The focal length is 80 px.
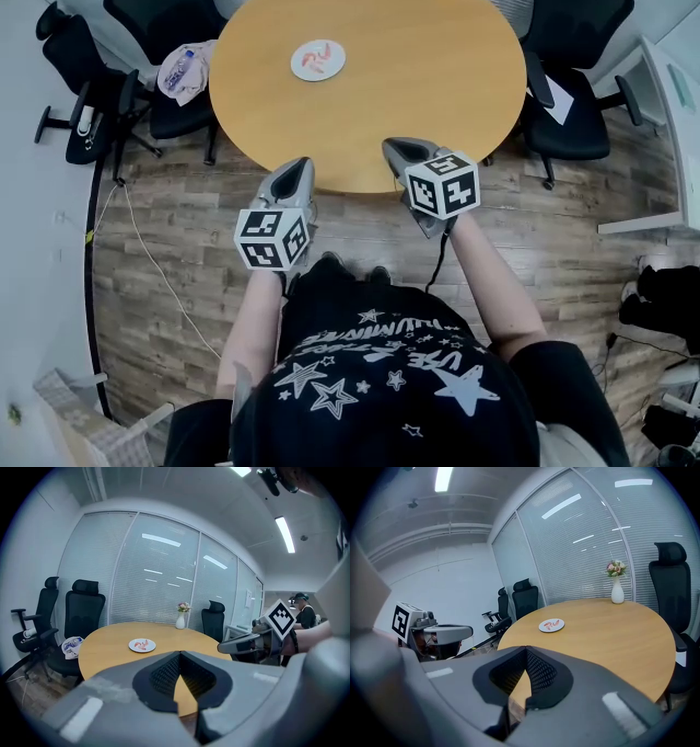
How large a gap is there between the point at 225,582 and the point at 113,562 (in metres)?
1.782

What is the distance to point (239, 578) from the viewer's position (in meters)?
1.518

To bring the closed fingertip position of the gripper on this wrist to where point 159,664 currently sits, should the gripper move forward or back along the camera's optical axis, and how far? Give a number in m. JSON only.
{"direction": "back", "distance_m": 0.044}

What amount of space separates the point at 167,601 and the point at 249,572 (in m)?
2.344

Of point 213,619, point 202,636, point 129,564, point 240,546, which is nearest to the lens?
point 202,636

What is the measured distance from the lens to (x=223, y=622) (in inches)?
47.66

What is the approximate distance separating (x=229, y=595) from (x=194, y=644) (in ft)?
4.368

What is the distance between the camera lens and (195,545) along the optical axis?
1.112 meters

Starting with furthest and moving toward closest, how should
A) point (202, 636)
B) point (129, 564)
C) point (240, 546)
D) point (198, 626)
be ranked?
point (240, 546) → point (198, 626) → point (129, 564) → point (202, 636)

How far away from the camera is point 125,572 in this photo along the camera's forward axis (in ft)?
2.875

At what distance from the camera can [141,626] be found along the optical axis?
771mm

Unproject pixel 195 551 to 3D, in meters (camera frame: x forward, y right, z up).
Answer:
(1.125, 0.297, 0.875)

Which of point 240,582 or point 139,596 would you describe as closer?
point 139,596

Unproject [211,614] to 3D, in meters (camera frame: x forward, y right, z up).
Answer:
(1.120, 0.497, -0.099)

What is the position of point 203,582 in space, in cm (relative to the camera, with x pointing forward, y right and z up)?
(120.6, 41.2, 40.0)

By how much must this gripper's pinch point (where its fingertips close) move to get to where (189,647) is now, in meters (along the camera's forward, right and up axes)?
(0.397, 0.078, -0.208)

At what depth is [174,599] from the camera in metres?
1.101

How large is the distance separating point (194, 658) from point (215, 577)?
147.9cm

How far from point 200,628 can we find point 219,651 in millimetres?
1144

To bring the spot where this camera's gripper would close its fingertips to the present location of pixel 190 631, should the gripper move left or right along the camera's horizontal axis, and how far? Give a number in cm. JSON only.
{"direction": "right", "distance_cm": 13.8}

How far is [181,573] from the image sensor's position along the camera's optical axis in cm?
109.3

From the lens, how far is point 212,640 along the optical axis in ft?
2.278

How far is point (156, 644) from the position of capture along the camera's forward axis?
47.9cm

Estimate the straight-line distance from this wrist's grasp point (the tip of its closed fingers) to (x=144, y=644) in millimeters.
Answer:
414

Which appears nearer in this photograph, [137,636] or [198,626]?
[137,636]

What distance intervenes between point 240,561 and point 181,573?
1.652 m
